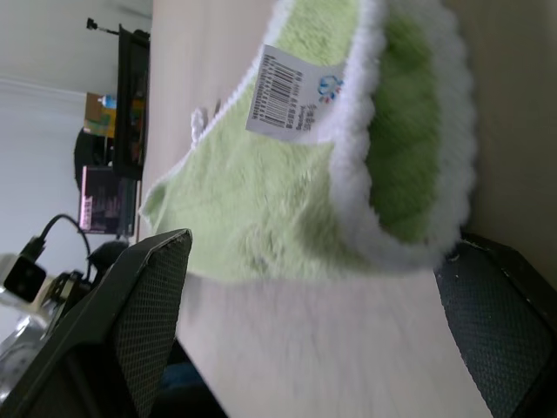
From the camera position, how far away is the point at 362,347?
0.129m

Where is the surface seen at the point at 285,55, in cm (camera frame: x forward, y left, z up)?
(11.7, -0.4, 5.2)

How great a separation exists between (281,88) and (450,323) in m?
0.086

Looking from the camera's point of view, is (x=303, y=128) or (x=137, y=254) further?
(x=303, y=128)

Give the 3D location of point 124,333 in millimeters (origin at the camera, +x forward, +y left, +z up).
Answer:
(60, 26, -22)

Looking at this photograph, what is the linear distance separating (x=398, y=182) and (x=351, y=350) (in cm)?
8.2

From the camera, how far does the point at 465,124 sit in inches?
3.13

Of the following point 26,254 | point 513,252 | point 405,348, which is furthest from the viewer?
point 26,254

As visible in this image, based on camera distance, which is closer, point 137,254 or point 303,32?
point 137,254

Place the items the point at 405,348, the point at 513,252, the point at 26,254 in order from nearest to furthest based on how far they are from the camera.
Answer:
the point at 513,252, the point at 405,348, the point at 26,254

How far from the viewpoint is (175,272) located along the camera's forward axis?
0.293 ft

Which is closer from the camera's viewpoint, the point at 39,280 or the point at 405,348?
the point at 405,348

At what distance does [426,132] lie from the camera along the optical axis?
0.081 meters

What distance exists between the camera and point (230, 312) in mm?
254

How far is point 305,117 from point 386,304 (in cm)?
6.9

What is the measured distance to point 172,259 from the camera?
8.7 cm

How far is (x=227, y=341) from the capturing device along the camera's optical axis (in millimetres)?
259

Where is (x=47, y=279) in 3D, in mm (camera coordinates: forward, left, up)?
(371, 248, -77)

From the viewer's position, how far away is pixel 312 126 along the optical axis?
0.115 meters

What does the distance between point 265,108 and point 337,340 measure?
0.098 meters

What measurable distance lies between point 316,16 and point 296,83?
0.031m

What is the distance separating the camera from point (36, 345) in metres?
0.407
